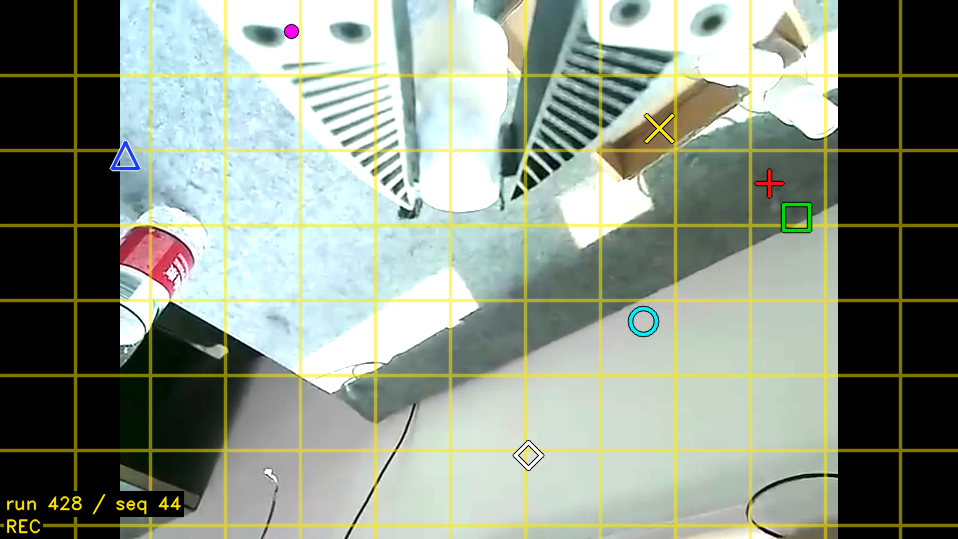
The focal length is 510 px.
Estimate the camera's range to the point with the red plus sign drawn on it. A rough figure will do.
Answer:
45 centimeters
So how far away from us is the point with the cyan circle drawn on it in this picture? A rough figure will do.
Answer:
53 centimeters
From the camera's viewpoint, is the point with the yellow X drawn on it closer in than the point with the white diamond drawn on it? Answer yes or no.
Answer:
Yes
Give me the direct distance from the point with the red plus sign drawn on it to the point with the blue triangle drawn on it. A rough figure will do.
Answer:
57 centimeters
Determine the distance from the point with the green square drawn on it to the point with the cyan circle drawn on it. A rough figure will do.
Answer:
17 centimeters
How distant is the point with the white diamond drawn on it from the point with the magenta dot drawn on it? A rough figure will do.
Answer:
51 centimeters
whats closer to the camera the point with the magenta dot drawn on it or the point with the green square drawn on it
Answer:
The point with the magenta dot drawn on it
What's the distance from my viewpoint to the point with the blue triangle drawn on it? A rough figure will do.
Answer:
45 centimeters
